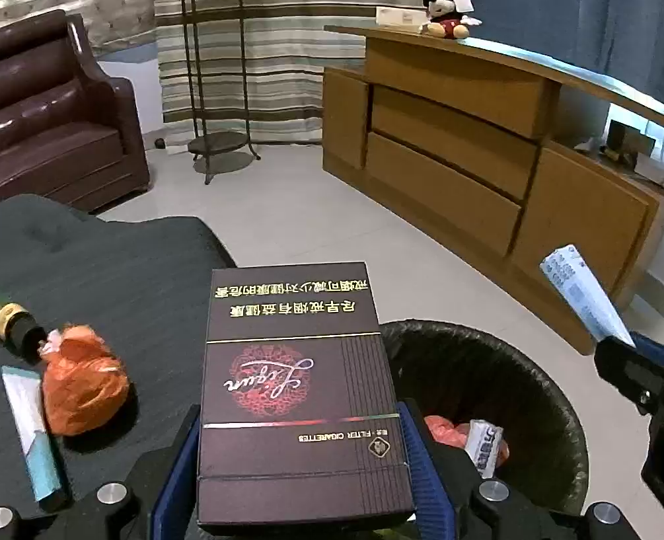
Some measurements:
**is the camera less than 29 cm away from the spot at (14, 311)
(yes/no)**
yes

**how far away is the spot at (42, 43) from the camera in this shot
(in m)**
About 1.325 m.

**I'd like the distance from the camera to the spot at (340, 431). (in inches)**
Around 3.7 in.

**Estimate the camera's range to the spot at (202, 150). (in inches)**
64.0 in from the camera.

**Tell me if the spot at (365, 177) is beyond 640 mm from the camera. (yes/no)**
yes

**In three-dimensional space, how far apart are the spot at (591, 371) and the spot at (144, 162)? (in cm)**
approx 173.0 cm

